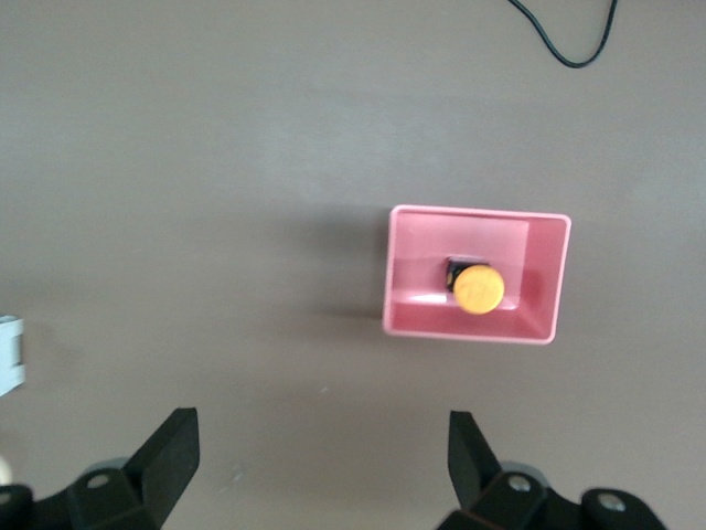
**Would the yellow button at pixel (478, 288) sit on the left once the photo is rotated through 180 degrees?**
yes

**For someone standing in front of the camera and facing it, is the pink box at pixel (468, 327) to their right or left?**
left

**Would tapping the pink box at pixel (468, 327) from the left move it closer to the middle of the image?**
no

